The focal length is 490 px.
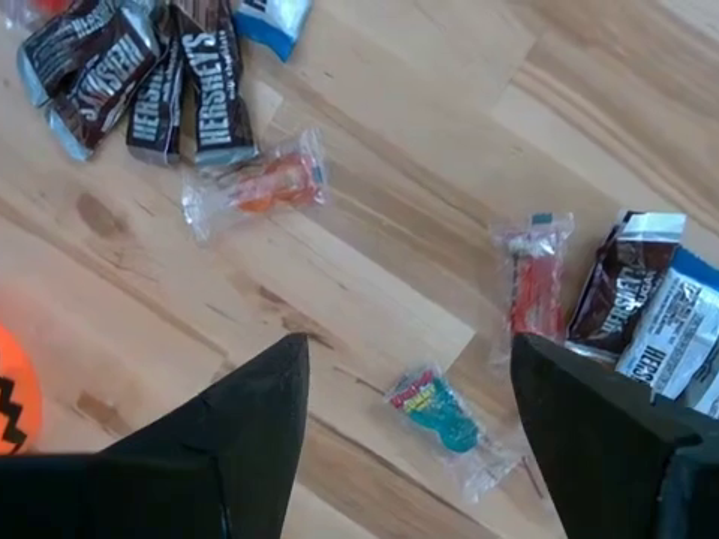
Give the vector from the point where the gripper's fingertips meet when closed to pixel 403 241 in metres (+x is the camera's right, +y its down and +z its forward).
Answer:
(0.009, -0.032, 0.134)

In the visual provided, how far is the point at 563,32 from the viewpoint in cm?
21.2

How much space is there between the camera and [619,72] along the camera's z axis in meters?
0.211

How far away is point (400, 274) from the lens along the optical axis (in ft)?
0.806

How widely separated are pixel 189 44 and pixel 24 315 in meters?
0.190

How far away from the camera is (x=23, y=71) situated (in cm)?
25.8

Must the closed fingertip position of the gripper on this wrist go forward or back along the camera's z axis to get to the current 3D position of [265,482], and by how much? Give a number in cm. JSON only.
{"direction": "back", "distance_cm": 3.4}

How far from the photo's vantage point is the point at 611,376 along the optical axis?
0.267 feet

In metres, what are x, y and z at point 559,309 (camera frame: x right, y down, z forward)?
(0.097, 0.019, 0.232)

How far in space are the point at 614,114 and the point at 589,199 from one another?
39 mm

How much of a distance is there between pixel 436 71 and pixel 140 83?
0.144 metres

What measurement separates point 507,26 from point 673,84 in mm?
78

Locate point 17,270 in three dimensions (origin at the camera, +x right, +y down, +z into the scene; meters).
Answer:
(-0.200, 0.000, 0.287)

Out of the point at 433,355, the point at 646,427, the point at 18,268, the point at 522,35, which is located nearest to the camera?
the point at 646,427

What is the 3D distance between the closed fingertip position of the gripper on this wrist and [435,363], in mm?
147

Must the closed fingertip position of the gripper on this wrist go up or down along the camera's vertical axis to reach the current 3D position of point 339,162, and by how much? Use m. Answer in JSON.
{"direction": "up", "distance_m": 0.072}

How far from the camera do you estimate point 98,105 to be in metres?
0.243

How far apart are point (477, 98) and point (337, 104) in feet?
0.218

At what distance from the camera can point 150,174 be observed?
260 mm

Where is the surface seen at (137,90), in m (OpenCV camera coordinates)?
(-0.110, -0.088, 0.241)

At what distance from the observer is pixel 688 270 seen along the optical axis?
211mm

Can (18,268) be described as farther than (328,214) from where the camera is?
Yes

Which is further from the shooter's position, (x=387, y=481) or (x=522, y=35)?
(x=387, y=481)

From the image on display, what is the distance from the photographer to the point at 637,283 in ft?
0.703

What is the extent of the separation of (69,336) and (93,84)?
145 millimetres

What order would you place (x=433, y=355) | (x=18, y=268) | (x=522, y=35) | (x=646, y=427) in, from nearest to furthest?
(x=646, y=427) → (x=522, y=35) → (x=433, y=355) → (x=18, y=268)

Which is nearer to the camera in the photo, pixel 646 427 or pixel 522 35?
pixel 646 427
